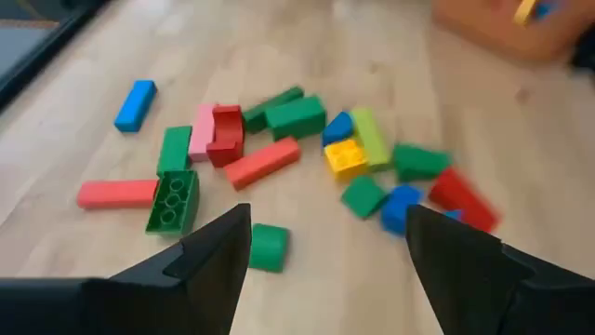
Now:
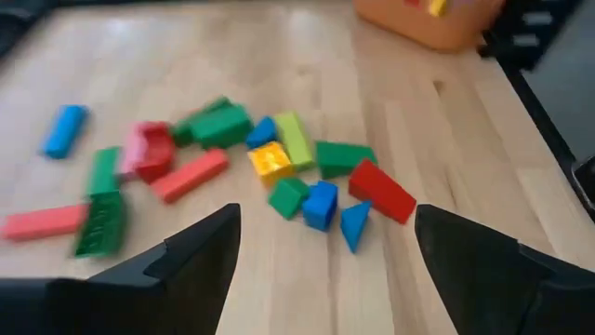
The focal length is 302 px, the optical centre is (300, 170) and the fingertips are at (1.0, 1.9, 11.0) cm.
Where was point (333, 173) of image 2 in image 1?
[410, 177]
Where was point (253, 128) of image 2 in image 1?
[328, 122]
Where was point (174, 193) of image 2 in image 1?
[245, 179]
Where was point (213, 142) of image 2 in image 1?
[286, 132]
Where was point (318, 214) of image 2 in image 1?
[401, 219]
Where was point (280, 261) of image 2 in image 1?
[353, 262]
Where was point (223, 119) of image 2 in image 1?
[298, 110]
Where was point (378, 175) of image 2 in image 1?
[463, 185]
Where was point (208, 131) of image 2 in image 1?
[283, 120]
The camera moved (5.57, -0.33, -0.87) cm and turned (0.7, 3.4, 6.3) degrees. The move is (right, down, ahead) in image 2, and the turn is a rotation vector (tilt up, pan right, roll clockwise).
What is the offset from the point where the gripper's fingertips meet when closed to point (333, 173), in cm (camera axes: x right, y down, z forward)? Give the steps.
In image 1: (410, 177)
Lens distortion: small
Without the rotation = (410, 177) rotated by (-0.7, -3.4, -6.3) degrees = (390, 170)
Shift in x = 390 − 333 = 57 px
Pixels from centre = 390 − 300 = 90 px
Depth = (focal length × move right − pixels from centre × move ahead) / shift = (302 × 5.57 − 90 × (-0.87)) / 57 = (1682.14 − (-78.3)) / 57 = 1760.44 / 57 = 30.9 cm
Right of the camera = (x − centre x) × depth / focal length = (333 − 300) × 30.9 / 302 = 3.4 cm
Down from the camera = (y − centre y) × depth / focal length = (173 − 170) × 30.9 / 302 = 0.3 cm
From the fingertips = (right, down, depth) − fingertips = (3.4, 0.3, 30.9) − (1.0, 1.9, 11.0) = (2.4, -1.6, 19.9) cm
Would the fingertips close on that exact spot? no
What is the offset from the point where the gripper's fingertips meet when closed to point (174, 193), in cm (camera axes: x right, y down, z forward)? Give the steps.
In image 1: (245, 179)
Lens distortion: small
Without the rotation = (245, 179) rotated by (-0.7, -3.4, -6.3) degrees = (228, 190)
Shift in x = 228 − 174 = 54 px
Pixels from centre = 228 − 300 = -72 px
Depth = (focal length × move right − pixels from centre × move ahead) / shift = (302 × 5.57 − (-72) × (-0.87)) / 54 = (1682.14 − 62.64) / 54 = 1619.5 / 54 = 30.0 cm
Right of the camera = (x − centre x) × depth / focal length = (174 − 300) × 30.0 / 302 = -12.5 cm
Down from the camera = (y − centre y) × depth / focal length = (193 − 170) × 30.0 / 302 = 2.3 cm
From the fingertips = (right, down, depth) − fingertips = (-12.5, 2.3, 30.0) − (1.0, 1.9, 11.0) = (-13.5, 0.4, 19.0) cm
Would the fingertips close on that exact spot? no
